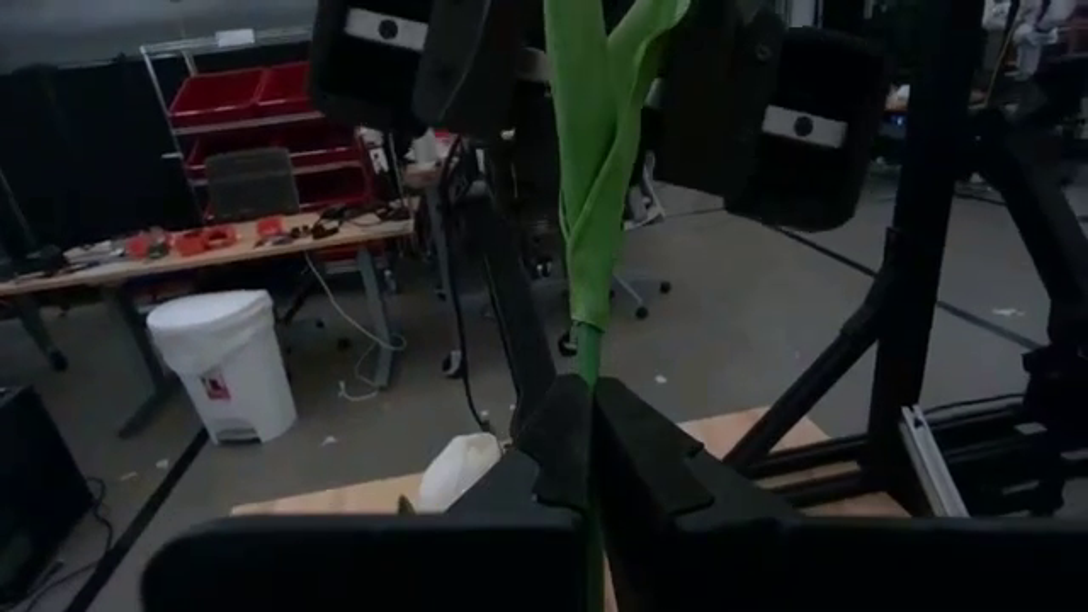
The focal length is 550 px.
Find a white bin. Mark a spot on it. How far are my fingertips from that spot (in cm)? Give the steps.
Where the fingertips would meet: at (598, 407), depth ~ 11.0 cm
White bin: at (213, 328), depth ~ 209.0 cm
Forward = object depth - fingertip depth = 209.0 - 11.0 = 198.0 cm
Right of the fingertips ~ -128.8 cm
Down from the fingertips ~ 4.8 cm
Total distance = sqrt(forward**2 + right**2 + down**2) = sqrt(198.0**2 + (-128.8)**2 + 4.8**2) = 236.3 cm
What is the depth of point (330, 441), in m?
2.31
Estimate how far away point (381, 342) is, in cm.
291.7
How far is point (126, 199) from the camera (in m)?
3.48
